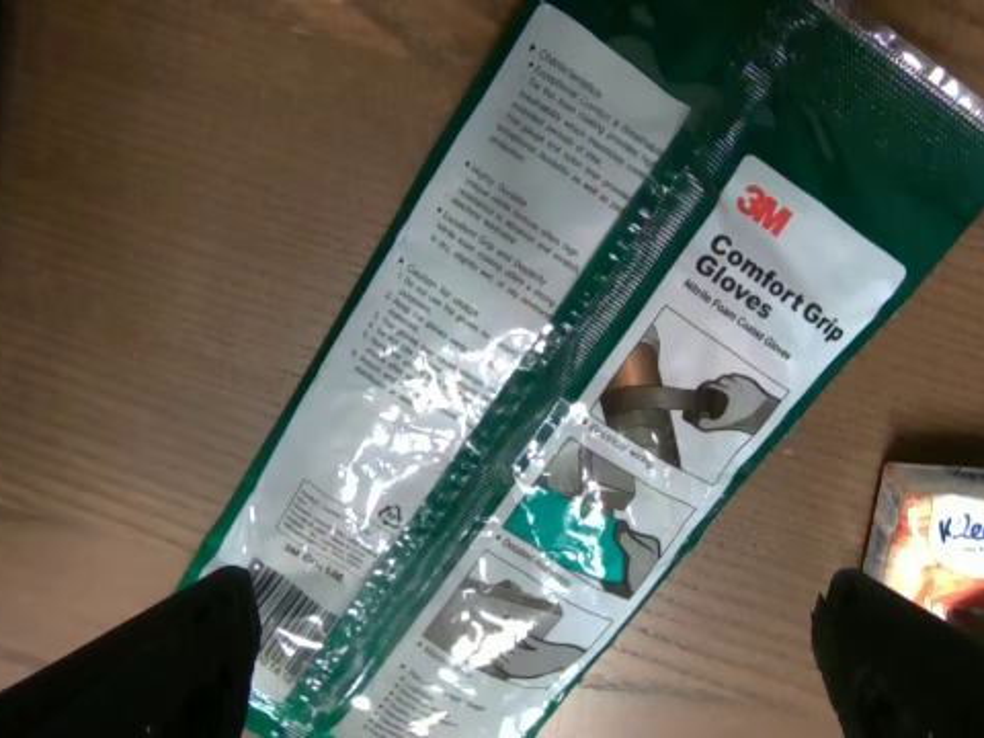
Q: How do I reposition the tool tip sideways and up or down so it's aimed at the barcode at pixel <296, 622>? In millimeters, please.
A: left by 79 / down by 103
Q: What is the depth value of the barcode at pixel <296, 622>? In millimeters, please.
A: 224
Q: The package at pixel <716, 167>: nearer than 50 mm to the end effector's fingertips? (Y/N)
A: N
